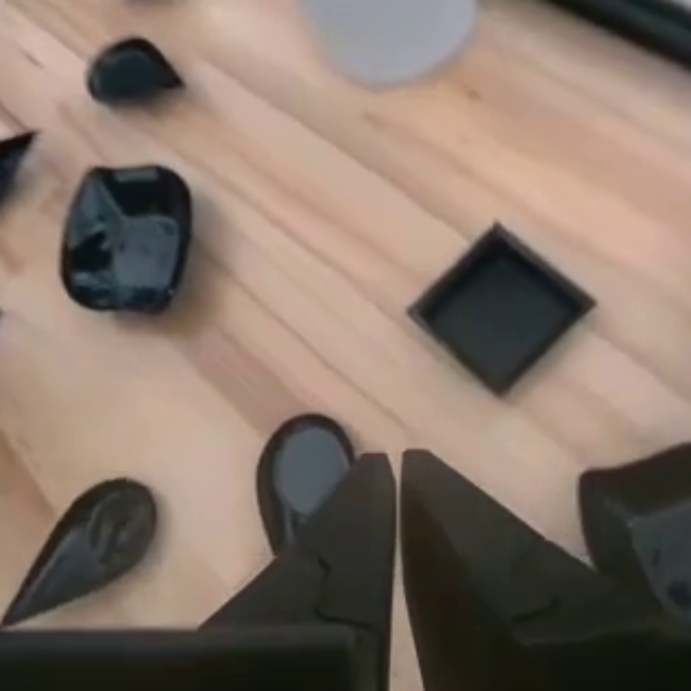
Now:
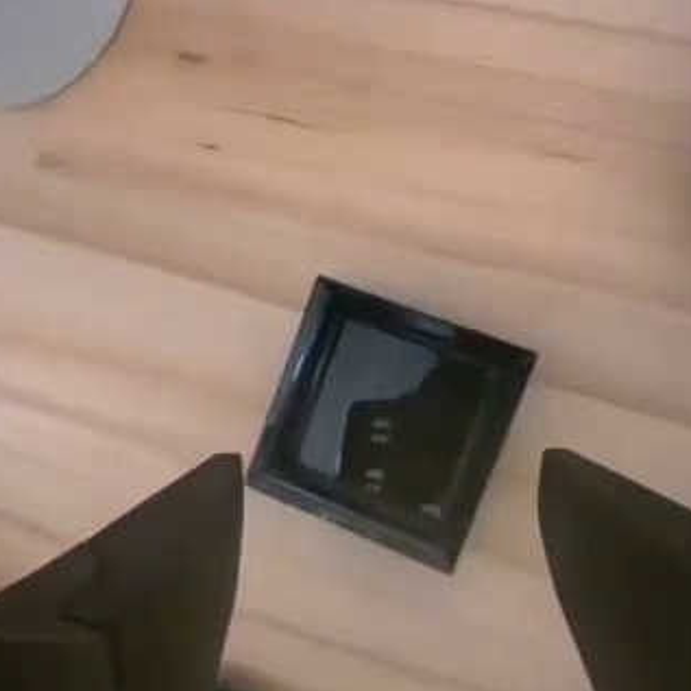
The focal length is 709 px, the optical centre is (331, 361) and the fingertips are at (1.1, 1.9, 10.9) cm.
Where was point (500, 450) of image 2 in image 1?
[546, 351]
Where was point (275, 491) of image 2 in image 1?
[415, 330]
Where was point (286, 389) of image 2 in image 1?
[447, 279]
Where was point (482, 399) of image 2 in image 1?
[551, 322]
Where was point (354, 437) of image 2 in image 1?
[472, 320]
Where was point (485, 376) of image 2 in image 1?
[559, 310]
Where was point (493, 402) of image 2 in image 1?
[557, 325]
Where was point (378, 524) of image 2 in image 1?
[463, 368]
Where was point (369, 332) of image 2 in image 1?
[508, 267]
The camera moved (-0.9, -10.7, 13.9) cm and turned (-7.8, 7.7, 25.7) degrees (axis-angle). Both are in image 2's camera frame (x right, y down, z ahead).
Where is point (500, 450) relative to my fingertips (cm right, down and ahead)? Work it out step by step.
In image 1: (546, 351)
Lens distortion: small
With the camera's turn undone = (546, 351) rotated by (7.8, -7.7, -25.7) degrees = (405, 187)
Shift in y = 187 - 450 = -263 px
Pixels from centre = 187 - 361 = -174 px
Depth = (focal length * move down - pixels from centre * move ahead) / shift = (709 * (-10.7) - (-174) * 13.9) / (-263) = (-7586.3 - (-2418.6)) / (-263) = -5167.7 / (-263) = 19.6 cm
Right of the camera = (x - centre x) * depth / focal length = (500 - 331) * 19.6 / 709 = 4.7 cm
Down from the camera = (y - centre y) * depth / focal length = (450 - 361) * 19.6 / 709 = 2.5 cm
Offset = (right, down, depth) - fingertips = (4.7, 2.5, 19.6) - (1.1, 1.9, 10.9) = (3.6, 0.6, 8.7) cm
Between the fingers? no
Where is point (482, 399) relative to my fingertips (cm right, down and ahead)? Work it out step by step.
In image 1: (551, 322)
Lens distortion: small
With the camera's turn undone = (551, 322) rotated by (7.8, -7.7, -25.7) degrees = (398, 158)
Shift in y = 158 - 399 = -241 px
Pixels from centre = 158 - 361 = -203 px
Depth = (focal length * move down - pixels from centre * move ahead) / shift = (709 * (-10.7) - (-203) * 13.9) / (-241) = (-7586.3 - (-2821.7)) / (-241) = -4764.6 / (-241) = 19.8 cm
Right of the camera = (x - centre x) * depth / focal length = (482 - 331) * 19.8 / 709 = 4.2 cm
Down from the camera = (y - centre y) * depth / focal length = (399 - 361) * 19.8 / 709 = 1.1 cm
Offset = (right, down, depth) - fingertips = (4.2, 1.1, 19.8) - (1.1, 1.9, 10.9) = (3.1, -0.8, 8.9) cm
Between the fingers? no
